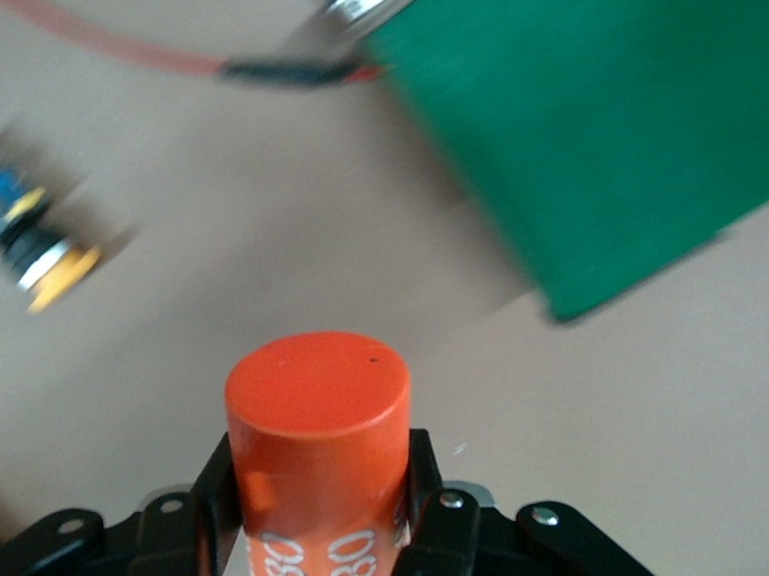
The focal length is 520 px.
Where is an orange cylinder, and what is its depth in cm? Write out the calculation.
Location: (316, 401)
Edges: (233, 453), (407, 453)
Span in pixels = 407 - 233 = 174 px
Physical span ≈ 4.0 cm
Distance = focal length * physical span / span in pixels = 520 * 4.0 / 174 = 12.0 cm
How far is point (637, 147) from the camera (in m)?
0.198
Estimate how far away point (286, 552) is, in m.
0.119
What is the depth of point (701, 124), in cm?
19.4
